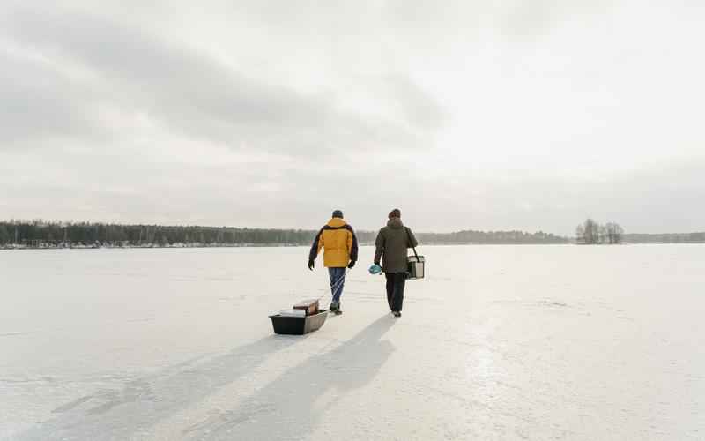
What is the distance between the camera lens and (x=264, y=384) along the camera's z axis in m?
3.94

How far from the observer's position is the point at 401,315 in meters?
7.89

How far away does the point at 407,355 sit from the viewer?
16.5 ft

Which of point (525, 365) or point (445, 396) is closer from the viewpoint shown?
point (445, 396)

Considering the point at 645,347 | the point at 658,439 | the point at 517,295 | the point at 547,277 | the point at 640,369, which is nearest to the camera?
the point at 658,439

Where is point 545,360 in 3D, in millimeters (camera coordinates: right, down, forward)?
(2163, 1562, 4809)

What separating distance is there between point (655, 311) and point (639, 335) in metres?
2.69

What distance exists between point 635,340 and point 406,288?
7.32m

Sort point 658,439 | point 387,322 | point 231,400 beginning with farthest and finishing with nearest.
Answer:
point 387,322 > point 231,400 > point 658,439

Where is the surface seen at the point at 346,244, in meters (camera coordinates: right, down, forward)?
(-0.10, 0.43, 7.70)

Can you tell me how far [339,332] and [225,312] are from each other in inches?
112

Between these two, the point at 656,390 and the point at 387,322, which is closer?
the point at 656,390

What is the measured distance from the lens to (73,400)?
3.54 meters

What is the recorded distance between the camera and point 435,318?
24.8 feet

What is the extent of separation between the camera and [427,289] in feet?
40.3

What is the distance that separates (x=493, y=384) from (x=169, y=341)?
4.11 meters

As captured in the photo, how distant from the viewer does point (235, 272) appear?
19406 millimetres

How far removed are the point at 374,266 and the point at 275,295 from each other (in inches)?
159

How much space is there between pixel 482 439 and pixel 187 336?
452 cm

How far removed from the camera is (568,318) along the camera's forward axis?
24.5 ft

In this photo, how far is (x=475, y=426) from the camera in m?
3.04

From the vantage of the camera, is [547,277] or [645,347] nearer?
[645,347]

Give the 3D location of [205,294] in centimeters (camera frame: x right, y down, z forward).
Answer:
(-378, 189, 1106)
